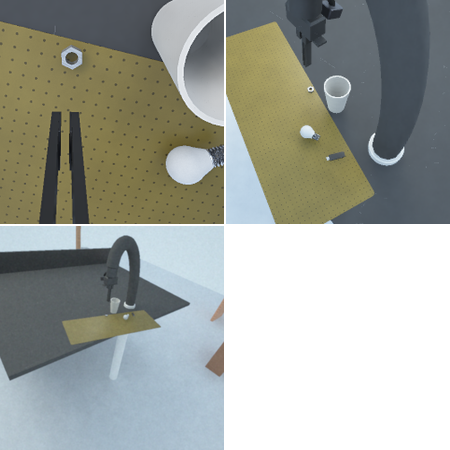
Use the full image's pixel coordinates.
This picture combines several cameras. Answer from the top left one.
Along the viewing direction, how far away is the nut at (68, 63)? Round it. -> Approx. 23 cm.
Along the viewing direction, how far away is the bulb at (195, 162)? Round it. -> Approx. 26 cm.
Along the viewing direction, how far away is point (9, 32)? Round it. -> Approx. 22 cm.
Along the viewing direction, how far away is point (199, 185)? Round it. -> Approx. 31 cm.
